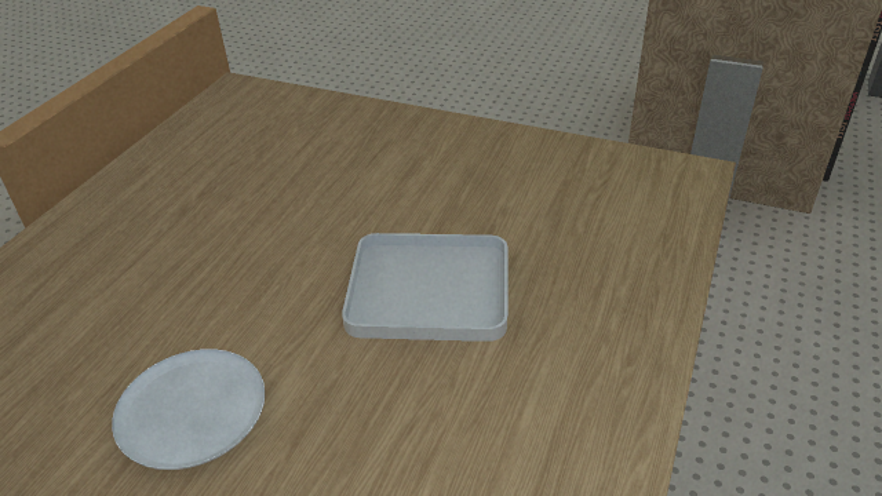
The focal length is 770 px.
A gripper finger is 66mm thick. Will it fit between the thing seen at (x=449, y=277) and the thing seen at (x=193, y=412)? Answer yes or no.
Yes.
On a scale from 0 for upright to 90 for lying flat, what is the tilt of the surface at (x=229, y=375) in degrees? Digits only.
90
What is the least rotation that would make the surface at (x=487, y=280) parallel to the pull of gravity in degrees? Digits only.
90
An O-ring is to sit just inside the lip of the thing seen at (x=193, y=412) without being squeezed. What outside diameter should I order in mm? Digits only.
183
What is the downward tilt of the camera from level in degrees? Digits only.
40
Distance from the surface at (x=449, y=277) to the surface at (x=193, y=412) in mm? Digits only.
401
